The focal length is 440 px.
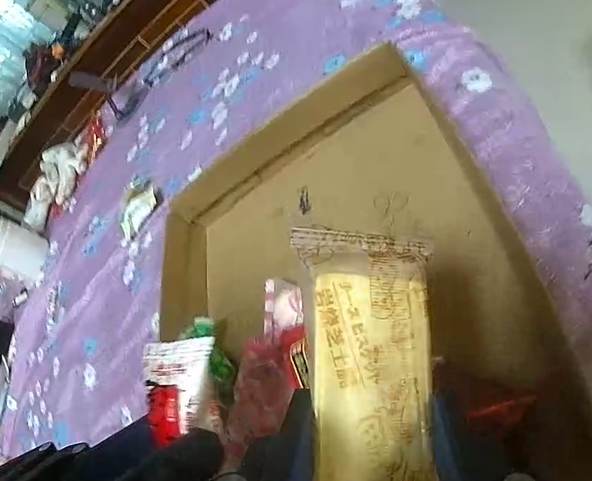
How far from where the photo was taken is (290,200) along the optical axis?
0.946ft

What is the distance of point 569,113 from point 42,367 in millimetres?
1265

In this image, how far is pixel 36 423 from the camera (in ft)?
1.453

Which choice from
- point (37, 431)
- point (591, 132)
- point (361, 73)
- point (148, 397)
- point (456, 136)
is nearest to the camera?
point (148, 397)

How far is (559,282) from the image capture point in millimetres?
159

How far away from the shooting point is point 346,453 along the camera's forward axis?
0.349ft

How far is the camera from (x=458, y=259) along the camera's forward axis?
189 mm

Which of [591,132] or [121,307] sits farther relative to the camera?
[591,132]

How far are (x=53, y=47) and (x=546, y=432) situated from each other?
155.9cm

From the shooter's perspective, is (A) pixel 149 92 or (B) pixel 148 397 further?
(A) pixel 149 92

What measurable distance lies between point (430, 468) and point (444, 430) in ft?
0.075

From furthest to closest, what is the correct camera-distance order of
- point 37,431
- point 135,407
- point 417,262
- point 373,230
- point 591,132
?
1. point 591,132
2. point 37,431
3. point 135,407
4. point 373,230
5. point 417,262

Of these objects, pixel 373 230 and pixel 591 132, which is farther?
pixel 591 132

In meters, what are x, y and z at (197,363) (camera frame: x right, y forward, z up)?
(-0.037, 0.151, -0.044)

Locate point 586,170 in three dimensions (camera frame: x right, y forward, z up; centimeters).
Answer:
(68.8, 87.1, 19.1)

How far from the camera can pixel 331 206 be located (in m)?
0.259

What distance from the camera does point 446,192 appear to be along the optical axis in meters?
0.210

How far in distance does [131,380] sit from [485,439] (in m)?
0.316

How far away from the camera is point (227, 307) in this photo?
28.7cm

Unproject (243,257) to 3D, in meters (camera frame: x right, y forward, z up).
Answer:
(-0.037, 0.298, -0.011)

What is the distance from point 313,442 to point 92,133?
73.7cm

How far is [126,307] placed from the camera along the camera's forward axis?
38.3cm

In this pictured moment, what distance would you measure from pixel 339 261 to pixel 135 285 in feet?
1.014
